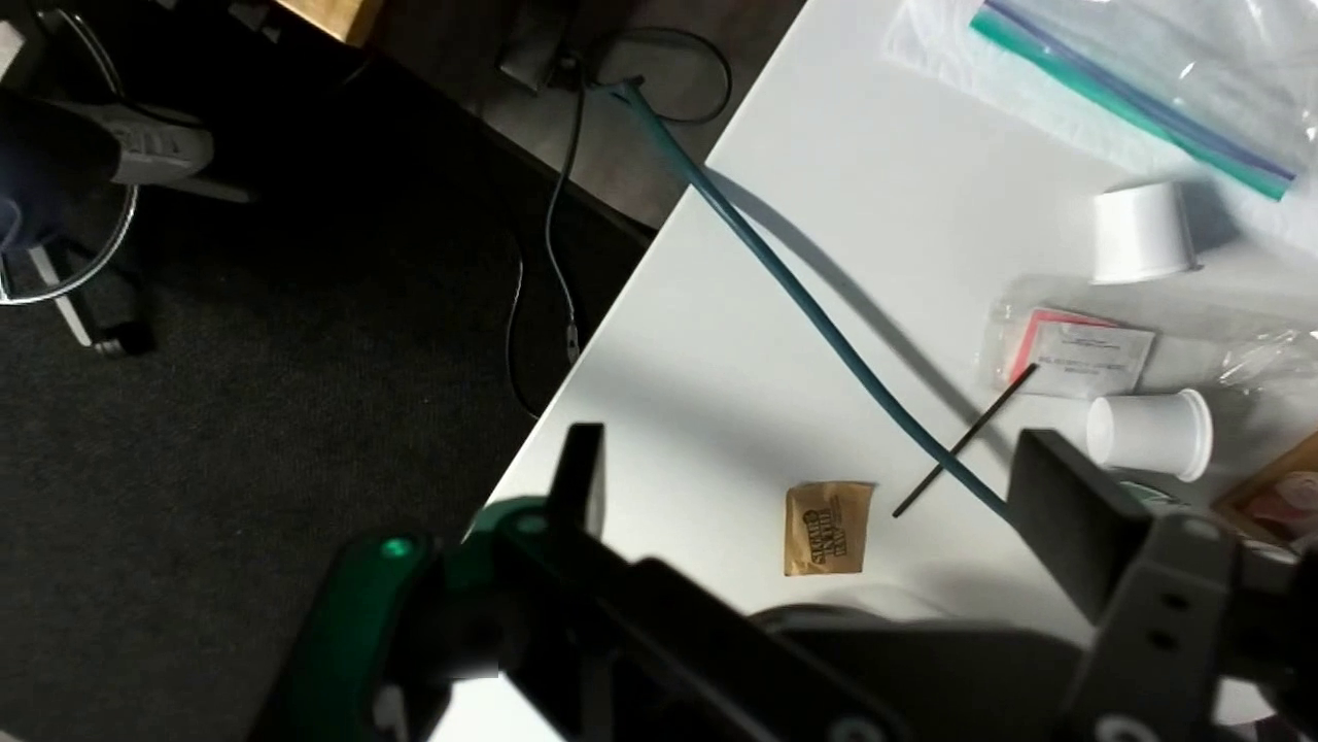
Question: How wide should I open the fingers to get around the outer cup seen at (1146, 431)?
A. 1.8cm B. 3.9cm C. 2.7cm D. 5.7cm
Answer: B

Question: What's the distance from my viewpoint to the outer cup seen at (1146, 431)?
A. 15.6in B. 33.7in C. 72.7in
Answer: A

